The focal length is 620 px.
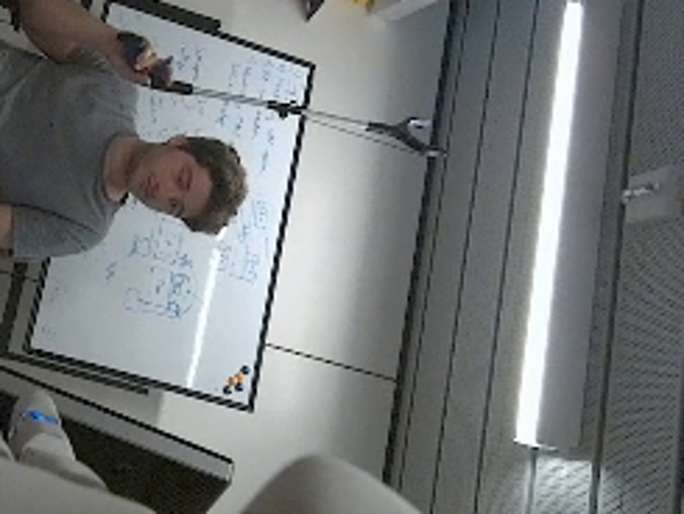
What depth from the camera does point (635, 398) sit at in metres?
1.96

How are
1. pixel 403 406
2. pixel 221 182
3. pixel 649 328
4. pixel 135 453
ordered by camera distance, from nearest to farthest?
pixel 135 453
pixel 221 182
pixel 649 328
pixel 403 406

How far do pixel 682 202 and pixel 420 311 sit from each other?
106.3cm

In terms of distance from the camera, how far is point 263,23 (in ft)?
9.92

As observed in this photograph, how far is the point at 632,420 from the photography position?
1.95m

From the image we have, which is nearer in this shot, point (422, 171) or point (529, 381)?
point (529, 381)

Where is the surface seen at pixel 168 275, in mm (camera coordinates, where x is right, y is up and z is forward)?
(-590, -53, 2113)

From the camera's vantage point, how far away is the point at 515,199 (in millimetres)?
2619

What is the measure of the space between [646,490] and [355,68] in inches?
79.47

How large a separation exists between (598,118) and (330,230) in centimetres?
98.7

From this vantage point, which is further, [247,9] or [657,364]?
[247,9]

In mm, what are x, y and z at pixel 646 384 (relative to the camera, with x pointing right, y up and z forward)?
(717, -310, 1954)

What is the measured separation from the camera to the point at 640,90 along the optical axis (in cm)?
228.7

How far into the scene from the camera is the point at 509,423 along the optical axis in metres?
2.28

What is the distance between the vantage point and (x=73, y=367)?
1.89 m

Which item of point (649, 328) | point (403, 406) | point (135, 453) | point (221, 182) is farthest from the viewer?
point (403, 406)

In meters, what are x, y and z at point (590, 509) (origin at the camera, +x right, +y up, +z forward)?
(0.610, -0.629, 1.957)

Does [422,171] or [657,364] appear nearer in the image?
[657,364]

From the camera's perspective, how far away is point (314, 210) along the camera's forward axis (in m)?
2.86

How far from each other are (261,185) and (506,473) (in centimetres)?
120.6

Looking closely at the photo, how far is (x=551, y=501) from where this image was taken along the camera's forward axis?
2.06 m

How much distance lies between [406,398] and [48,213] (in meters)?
1.79

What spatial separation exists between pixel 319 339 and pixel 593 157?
1.08m
